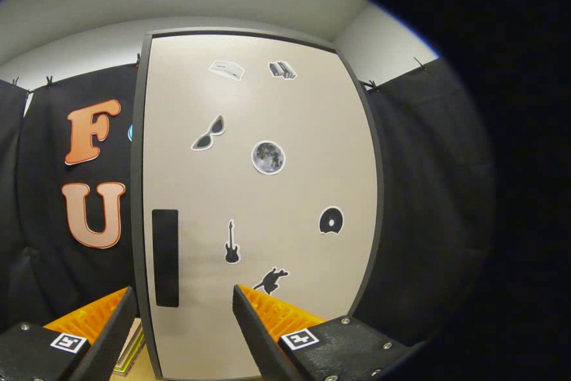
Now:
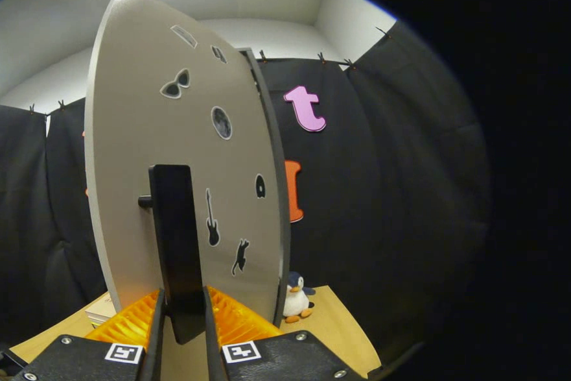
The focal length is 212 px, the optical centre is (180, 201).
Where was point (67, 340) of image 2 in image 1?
on the gripper
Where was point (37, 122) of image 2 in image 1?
[16, 98]
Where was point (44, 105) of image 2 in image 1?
[30, 80]
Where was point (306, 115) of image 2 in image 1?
hidden
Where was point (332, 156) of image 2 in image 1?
hidden
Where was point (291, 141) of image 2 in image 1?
hidden
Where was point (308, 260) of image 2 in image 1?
hidden
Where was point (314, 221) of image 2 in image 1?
hidden
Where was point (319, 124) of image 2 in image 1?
hidden
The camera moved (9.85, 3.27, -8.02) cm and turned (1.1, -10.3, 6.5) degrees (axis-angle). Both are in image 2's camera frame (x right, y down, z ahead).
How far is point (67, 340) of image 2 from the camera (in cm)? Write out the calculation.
Same point in image 1: it moves with the camera, so can't triangulate
Depth by eye ≈ 6.2 cm
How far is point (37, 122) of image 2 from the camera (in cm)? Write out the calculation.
Same point in image 1: (16, 98)
Lens distortion: too large to triangulate
Depth by eye ≈ 107.9 cm
